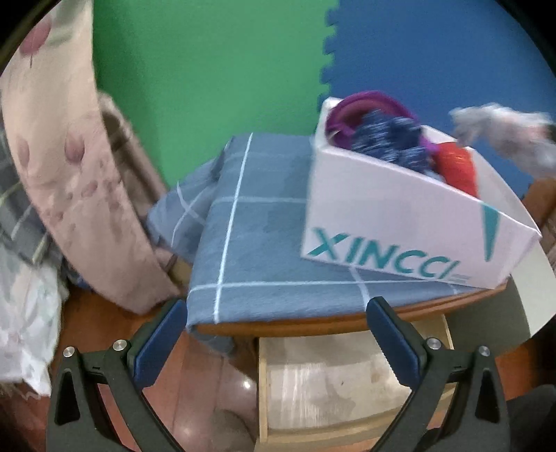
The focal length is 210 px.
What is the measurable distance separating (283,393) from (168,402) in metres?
0.415

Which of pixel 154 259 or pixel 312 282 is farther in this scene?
pixel 154 259

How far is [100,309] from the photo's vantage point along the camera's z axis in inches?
23.01

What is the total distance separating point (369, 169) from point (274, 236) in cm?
12.5

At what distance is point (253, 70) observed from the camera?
1.211 feet

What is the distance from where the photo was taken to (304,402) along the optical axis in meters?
0.276

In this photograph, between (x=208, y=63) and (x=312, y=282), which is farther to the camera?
(x=208, y=63)

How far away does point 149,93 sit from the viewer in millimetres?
393

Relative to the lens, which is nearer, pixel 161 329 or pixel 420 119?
pixel 161 329

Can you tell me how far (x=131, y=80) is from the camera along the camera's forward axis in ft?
1.172

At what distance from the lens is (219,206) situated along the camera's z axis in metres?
0.256

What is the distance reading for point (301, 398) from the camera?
282mm

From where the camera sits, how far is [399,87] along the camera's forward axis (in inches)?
13.34

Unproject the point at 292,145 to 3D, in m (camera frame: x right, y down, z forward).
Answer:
(0.030, -0.175, 0.383)

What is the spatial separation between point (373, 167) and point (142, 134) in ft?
2.005

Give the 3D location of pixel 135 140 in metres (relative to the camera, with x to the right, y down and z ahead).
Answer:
(-0.393, -0.267, 0.454)

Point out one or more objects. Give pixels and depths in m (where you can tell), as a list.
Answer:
- wooden drawer (348,379): 0.302 m
- white XINCCI box (400,223): 0.147 m
- red-brown wooden floor (195,386): 0.471 m
- blue checked cloth (257,250): 0.208 m
- blue foam mat (434,52)

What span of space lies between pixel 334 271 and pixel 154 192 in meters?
0.545
